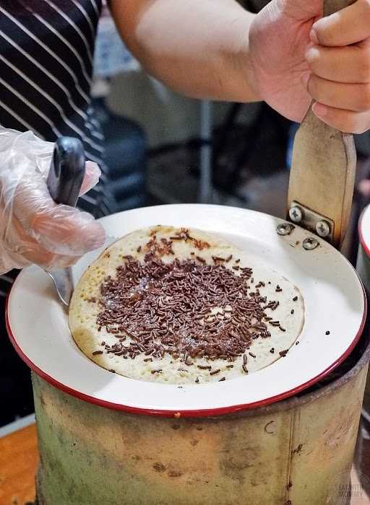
Operator: What does the thin pancake at (x=169, y=362) measure lengthwise?
Options: 0.08 m | 0.16 m | 0.33 m | 0.68 m
Robot: 0.16 m
Operator: What's the as-the-crow-flies distance from the thin pancake at (x=169, y=362) to the martabak pancake at (x=182, y=308)?
Options: 0.06 m | 0.10 m
Robot: 0.06 m
Operator: What is the longest dimension of the martabak pancake at (x=182, y=308)?
Options: 0.16 m | 0.10 m | 0.07 m
Robot: 0.16 m
Operator: How far from the camera would you say the martabak pancake at (x=182, y=308) is?
Options: 0.68 m | 1.32 m
Robot: 0.68 m
